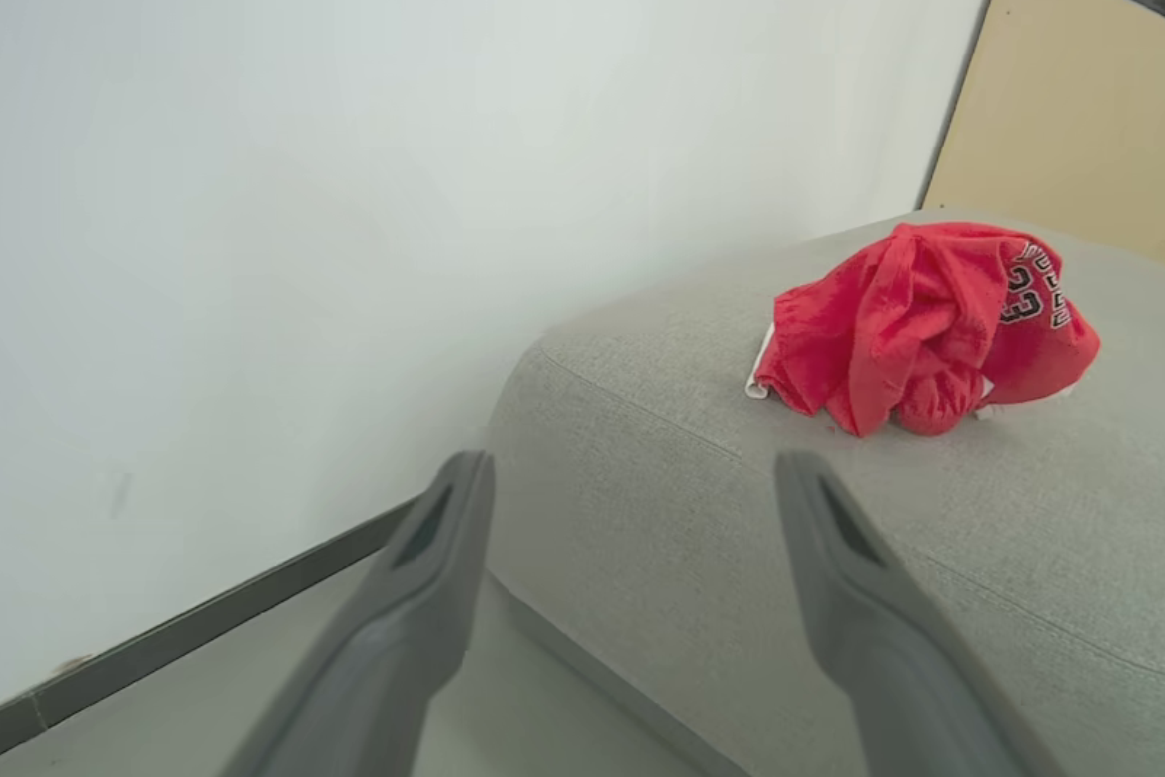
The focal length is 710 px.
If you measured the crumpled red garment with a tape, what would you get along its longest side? 0.197 m
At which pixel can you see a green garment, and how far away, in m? Not in frame
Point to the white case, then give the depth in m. Not visible
